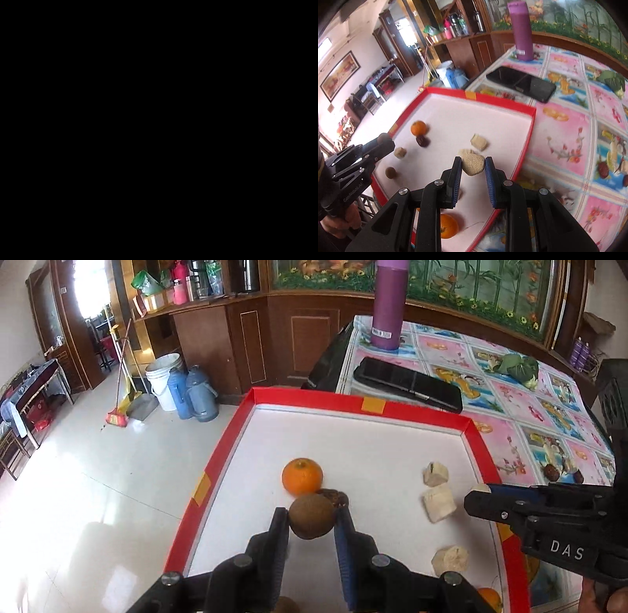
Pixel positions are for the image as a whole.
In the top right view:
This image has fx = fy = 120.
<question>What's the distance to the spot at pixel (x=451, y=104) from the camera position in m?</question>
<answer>0.25 meters</answer>
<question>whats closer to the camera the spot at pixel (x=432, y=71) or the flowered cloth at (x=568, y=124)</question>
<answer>The flowered cloth at (x=568, y=124)</answer>
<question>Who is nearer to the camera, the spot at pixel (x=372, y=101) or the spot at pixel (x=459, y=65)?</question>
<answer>The spot at pixel (x=459, y=65)</answer>
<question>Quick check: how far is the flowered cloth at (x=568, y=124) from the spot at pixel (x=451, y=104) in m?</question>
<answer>0.23 meters</answer>
